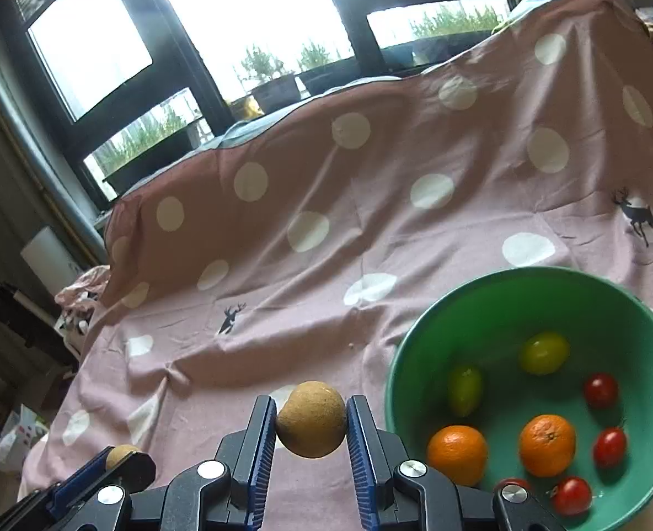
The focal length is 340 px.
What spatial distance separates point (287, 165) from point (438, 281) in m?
0.34

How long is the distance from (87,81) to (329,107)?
1.16 metres

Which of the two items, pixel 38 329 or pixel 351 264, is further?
pixel 38 329

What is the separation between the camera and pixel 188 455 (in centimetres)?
30.1

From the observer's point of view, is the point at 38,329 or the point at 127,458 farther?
the point at 38,329

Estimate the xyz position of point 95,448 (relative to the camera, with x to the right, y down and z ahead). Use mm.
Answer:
(-320, 239, 338)

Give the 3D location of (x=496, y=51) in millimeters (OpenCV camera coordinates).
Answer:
(296, -389, 459)

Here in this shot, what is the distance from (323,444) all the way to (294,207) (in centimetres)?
49.1

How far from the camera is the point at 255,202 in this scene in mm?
604

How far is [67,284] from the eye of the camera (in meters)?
0.99

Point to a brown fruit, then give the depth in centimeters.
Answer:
[312, 418], 10.5 centimeters

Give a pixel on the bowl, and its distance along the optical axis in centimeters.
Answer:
(453,326), 25.5 centimeters

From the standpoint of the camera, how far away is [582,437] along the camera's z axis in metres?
0.18

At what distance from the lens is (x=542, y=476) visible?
15.9 cm

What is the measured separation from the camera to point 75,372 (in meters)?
1.18

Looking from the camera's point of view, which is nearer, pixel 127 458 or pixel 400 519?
pixel 400 519

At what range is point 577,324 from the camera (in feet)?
0.72

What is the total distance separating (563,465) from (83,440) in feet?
1.87

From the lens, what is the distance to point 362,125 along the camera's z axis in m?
0.56
